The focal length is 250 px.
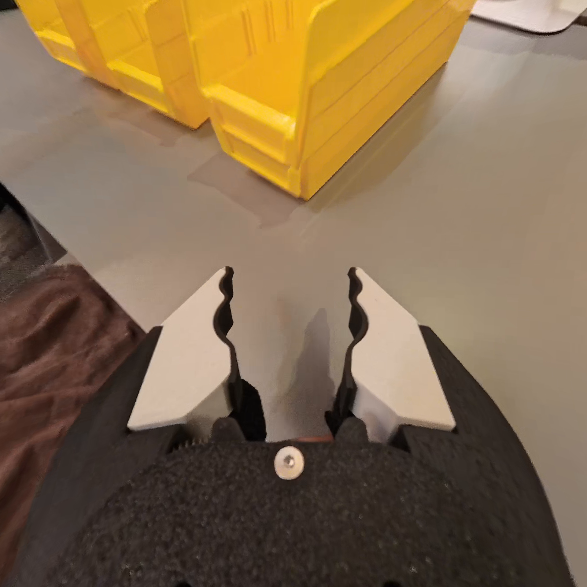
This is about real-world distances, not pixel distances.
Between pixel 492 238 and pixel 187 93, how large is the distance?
32.2 cm

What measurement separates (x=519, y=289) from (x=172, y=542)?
9.61 inches

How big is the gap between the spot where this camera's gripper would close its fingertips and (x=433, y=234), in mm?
138

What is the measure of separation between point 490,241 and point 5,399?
0.447 meters

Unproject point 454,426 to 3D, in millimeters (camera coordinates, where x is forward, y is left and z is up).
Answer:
(60, -39, -32)

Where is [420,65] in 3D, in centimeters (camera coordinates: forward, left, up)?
(23.7, -12.2, 22.0)

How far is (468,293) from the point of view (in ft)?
0.619

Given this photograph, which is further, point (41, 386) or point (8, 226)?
point (8, 226)

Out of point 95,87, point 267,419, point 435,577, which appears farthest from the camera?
point 95,87

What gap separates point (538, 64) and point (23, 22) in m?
0.827

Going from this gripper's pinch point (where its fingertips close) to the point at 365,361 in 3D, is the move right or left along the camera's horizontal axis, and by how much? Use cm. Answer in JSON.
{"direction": "right", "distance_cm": 2.3}

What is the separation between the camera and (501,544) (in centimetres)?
4.0

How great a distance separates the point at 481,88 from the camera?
0.889ft

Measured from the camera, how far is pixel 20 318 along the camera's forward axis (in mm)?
281

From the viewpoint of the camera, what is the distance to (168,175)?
267 millimetres

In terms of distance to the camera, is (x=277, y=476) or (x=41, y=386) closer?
(x=277, y=476)

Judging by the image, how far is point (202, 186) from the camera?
0.256m

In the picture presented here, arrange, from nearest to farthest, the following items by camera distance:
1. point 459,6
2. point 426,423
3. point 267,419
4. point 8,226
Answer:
point 426,423, point 267,419, point 459,6, point 8,226

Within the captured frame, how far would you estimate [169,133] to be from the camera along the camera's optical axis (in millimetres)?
293

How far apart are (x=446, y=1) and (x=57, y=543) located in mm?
362

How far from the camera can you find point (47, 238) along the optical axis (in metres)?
0.359

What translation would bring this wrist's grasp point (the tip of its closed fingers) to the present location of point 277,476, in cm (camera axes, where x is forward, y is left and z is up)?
(-10.4, 0.2, -5.1)

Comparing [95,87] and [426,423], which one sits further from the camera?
[95,87]

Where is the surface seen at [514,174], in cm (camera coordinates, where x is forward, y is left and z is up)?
(22.5, -20.2, 10.9)

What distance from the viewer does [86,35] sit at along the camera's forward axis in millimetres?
275

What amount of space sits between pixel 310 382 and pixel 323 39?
0.664 ft

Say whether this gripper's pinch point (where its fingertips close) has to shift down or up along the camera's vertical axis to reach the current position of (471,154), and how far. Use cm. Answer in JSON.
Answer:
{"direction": "up", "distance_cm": 11.9}
